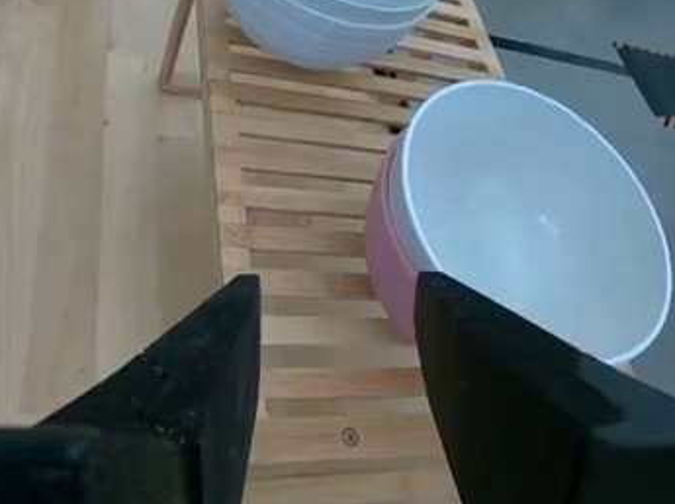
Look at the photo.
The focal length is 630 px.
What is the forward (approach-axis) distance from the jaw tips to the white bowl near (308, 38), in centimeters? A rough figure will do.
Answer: 30cm
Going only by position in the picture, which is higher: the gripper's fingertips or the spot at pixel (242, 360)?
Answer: the gripper's fingertips
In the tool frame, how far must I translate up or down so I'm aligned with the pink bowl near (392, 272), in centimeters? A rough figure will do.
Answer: 8cm down
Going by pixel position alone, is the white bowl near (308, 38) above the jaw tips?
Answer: yes
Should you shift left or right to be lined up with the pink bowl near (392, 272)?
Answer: right
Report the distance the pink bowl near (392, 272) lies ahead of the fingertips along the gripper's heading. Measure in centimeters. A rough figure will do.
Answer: 16cm
